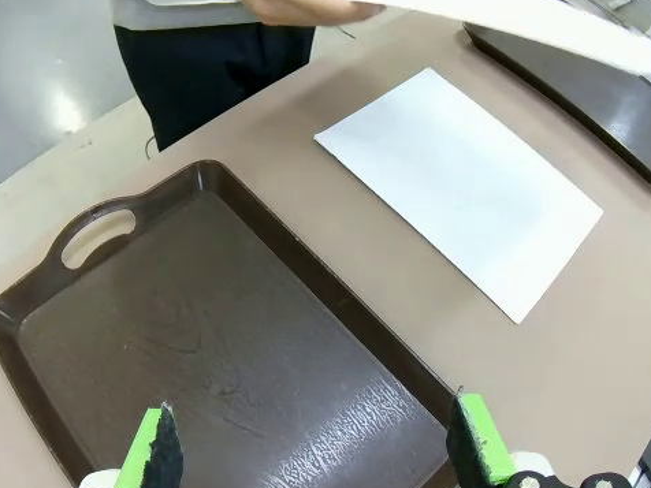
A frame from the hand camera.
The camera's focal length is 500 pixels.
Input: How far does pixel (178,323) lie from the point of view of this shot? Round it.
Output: 42cm
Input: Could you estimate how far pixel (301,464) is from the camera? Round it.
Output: 37cm
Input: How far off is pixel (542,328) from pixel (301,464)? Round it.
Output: 27cm
